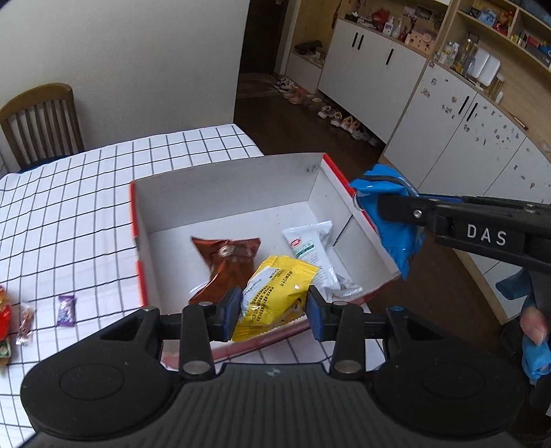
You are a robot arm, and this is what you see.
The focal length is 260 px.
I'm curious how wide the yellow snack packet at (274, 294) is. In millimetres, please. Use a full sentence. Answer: A grasp on the yellow snack packet at (274, 294) requires a jaw opening of about 34 mm.
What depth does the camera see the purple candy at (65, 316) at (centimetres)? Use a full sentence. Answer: The purple candy at (65, 316) is at a depth of 23.9 cm.
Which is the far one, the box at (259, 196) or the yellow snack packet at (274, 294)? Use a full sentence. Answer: Depth comparison of the box at (259, 196) and the yellow snack packet at (274, 294): the farther is the box.
